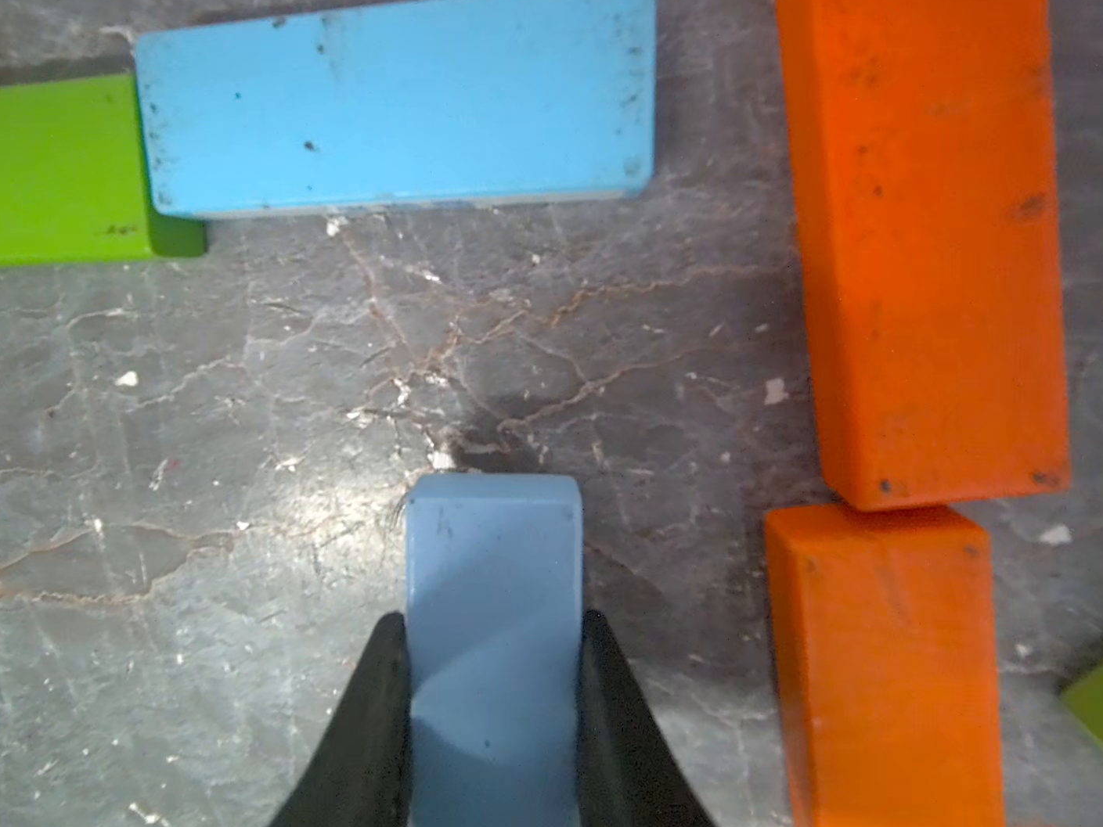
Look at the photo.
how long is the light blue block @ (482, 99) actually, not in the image 8.7cm
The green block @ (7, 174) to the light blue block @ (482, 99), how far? 9.0cm
